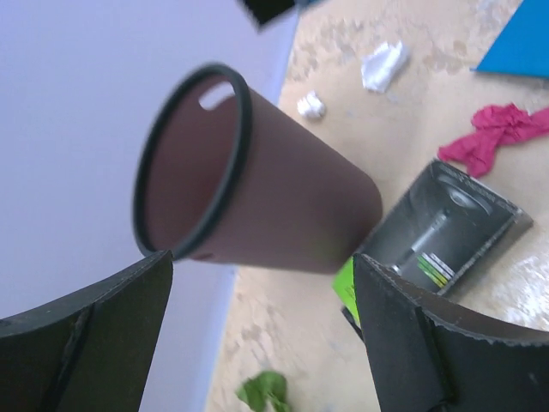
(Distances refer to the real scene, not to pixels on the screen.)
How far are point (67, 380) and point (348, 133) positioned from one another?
1.574 ft

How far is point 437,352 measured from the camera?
0.240 feet

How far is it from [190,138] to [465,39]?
1.174 ft

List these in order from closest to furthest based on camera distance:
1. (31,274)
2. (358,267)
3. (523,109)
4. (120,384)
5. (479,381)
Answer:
(479,381)
(120,384)
(358,267)
(523,109)
(31,274)

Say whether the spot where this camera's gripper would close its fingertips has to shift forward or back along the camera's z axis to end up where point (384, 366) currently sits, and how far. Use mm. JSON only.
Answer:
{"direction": "back", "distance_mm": 42}

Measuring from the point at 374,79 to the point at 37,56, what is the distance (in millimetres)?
452

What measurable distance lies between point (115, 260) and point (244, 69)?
41.2cm

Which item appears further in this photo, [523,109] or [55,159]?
[55,159]

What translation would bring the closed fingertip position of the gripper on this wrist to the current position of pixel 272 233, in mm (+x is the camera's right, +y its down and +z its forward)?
(1, -2, 157)

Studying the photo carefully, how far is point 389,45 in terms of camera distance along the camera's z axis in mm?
490

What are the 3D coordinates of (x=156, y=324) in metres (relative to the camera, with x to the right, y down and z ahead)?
(-0.049, 0.045, 0.131)

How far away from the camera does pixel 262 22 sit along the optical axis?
20.9 cm

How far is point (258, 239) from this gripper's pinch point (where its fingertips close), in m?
0.151

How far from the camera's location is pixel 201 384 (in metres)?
0.608

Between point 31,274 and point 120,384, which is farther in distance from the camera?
point 31,274

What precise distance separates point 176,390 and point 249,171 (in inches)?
19.69

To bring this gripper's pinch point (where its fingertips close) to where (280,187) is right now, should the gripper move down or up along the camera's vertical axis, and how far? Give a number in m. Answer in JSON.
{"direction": "up", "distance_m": 0.043}

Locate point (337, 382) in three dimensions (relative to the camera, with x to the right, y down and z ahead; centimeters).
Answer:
(7.1, 21.4, 41.0)

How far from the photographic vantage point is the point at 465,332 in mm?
66

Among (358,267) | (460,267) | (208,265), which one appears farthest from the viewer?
(208,265)

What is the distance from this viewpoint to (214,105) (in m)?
0.384

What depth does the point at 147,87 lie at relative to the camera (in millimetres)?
522

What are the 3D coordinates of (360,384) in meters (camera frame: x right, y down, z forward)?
(0.094, 0.205, 0.388)

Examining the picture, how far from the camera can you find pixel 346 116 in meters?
0.514

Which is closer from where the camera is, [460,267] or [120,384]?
[120,384]

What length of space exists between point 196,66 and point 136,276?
0.541 m

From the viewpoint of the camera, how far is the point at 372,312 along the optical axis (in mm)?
120
